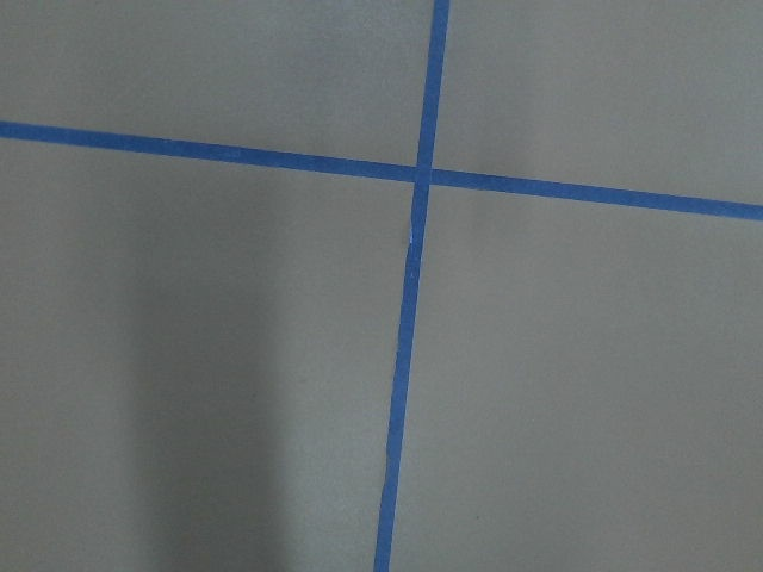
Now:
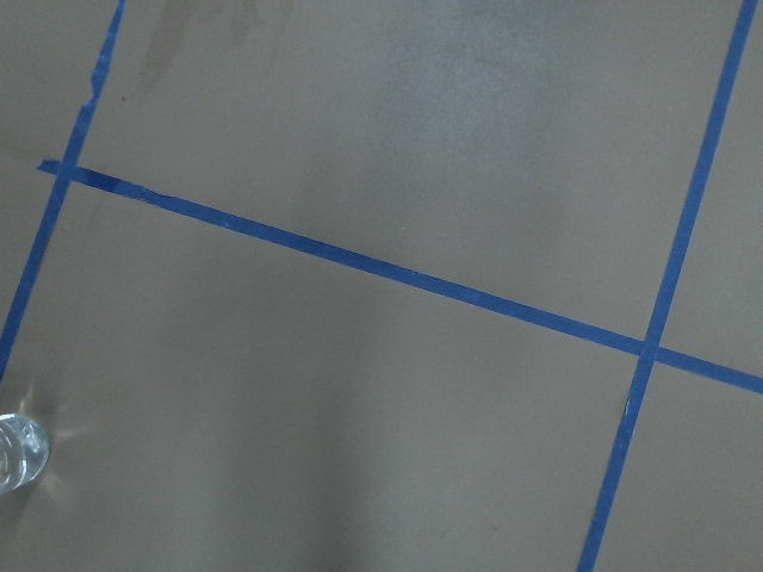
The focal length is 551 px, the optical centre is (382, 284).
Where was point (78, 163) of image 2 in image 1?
out of view
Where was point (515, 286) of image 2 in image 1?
[276, 135]
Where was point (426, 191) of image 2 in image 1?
[162, 52]
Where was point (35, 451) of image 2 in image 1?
out of view
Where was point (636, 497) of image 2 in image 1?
[436, 321]
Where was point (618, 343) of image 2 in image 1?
[391, 174]
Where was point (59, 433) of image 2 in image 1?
out of view
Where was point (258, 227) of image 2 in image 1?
out of view
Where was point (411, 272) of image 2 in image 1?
[166, 141]
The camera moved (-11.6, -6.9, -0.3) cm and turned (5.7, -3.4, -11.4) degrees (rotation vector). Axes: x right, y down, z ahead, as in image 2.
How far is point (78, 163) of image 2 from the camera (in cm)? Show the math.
In image 1: out of view, so can't triangulate
Depth by eye ≈ 36.4 cm
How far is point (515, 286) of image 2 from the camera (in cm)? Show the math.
In image 1: (276, 135)
Lens distortion: small
Corrected for the turn = (276, 135) rotated by (-5.7, 3.4, 11.4) degrees = (337, 179)
Disparity in x = 337 − 515 = -178 px
Pixels from centre = 337 − 382 = -45 px
Depth = (focal length × move right − pixels from centre × move ahead) ÷ disparity = (551 × (-11.6) − (-45) × (-0.3)) ÷ (-178) = (-6391.6 − 13.5) ÷ (-178) = -6405.1 ÷ (-178) = 36.0 cm
